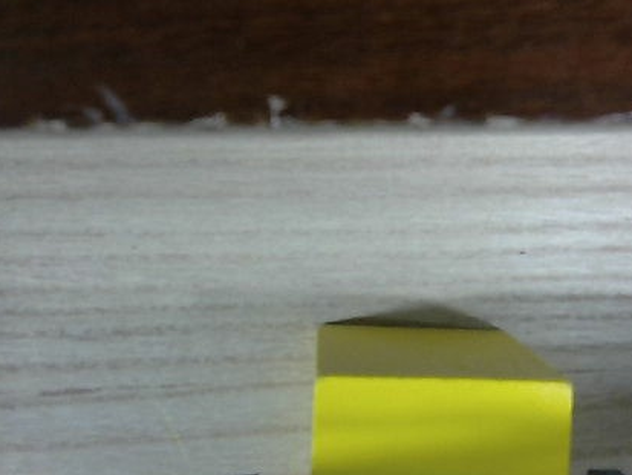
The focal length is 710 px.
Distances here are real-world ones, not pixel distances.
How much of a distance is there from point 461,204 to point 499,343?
0.109 feet

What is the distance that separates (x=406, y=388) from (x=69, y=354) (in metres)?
0.08

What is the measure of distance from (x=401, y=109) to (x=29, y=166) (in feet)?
0.27

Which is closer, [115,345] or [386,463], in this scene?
[386,463]

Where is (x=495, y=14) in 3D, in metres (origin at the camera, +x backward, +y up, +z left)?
(-0.155, 0.049, -0.040)

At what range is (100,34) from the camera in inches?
6.16

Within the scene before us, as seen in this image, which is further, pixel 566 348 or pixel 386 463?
pixel 566 348

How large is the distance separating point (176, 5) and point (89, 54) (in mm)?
22

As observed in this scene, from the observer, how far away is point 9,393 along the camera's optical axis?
17.1 centimetres

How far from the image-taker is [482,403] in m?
0.13

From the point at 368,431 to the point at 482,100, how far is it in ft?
0.26

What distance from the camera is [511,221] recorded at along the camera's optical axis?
0.16 metres

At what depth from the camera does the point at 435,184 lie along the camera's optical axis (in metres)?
0.16

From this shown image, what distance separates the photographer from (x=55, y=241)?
0.17 meters

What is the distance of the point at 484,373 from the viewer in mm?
133

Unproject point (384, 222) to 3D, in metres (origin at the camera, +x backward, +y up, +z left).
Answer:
(-0.164, 0.003, -0.016)

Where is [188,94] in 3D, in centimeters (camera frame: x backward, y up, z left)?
(-15.9, 3.1, 2.8)

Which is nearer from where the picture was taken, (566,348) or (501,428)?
(501,428)

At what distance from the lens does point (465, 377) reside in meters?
0.13

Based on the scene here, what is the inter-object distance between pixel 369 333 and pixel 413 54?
63mm

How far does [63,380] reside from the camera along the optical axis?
0.17 meters
